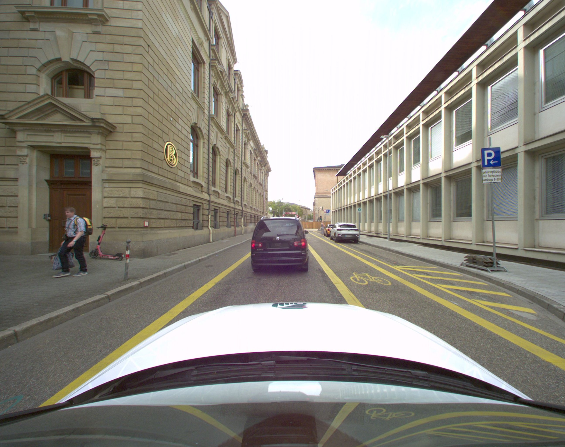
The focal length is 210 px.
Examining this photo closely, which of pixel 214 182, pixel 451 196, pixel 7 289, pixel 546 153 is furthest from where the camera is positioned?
pixel 214 182

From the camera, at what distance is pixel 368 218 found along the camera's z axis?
2322 cm

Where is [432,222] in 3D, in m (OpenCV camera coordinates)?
(9.01, 0.04, 13.06)

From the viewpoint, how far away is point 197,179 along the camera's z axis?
14.4 meters

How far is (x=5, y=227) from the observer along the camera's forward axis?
7.98 metres

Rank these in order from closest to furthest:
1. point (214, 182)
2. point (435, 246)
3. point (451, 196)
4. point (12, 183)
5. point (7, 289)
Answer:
point (7, 289) < point (12, 183) < point (451, 196) < point (435, 246) < point (214, 182)

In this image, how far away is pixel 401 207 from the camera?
55.8 ft

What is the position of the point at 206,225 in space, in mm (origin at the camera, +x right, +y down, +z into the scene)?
(-5590, 223, 14814)

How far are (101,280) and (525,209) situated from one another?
533 inches

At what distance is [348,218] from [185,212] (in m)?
25.9

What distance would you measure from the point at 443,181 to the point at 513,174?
3.37 meters

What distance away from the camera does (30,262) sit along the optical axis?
671 centimetres

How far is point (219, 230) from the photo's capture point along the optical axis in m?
17.2

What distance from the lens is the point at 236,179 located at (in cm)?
2494

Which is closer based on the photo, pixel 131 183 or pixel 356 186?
pixel 131 183

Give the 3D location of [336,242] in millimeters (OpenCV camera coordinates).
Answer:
(3945, 1594, 16803)

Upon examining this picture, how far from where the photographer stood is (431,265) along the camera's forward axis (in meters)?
8.11

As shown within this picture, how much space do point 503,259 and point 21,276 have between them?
602 inches

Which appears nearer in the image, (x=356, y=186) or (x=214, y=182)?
(x=214, y=182)

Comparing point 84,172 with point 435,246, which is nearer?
point 84,172

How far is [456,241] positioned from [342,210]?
24.4 m

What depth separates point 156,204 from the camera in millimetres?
9177

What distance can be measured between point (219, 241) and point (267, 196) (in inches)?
1449
